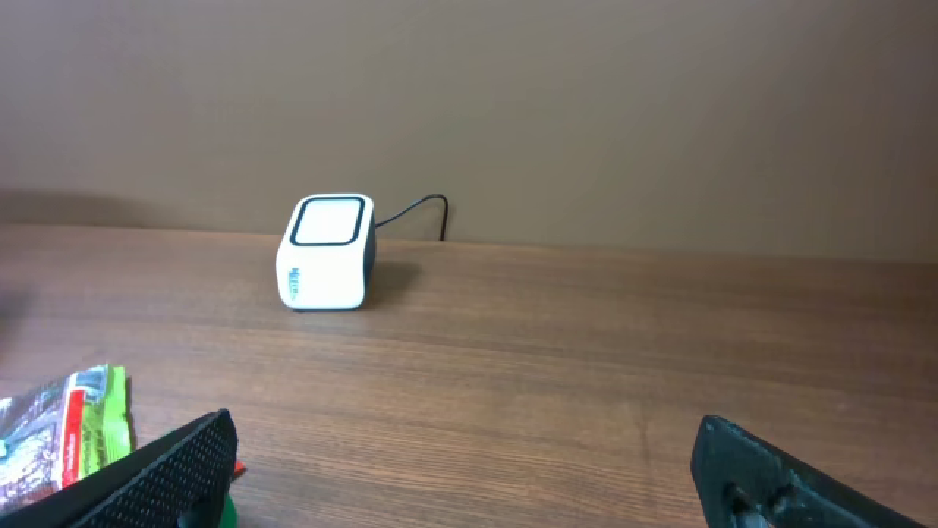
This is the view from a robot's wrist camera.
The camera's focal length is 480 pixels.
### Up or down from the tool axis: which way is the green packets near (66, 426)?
Down.

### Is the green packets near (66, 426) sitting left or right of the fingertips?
Left.

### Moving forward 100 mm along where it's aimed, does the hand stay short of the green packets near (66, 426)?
Yes.

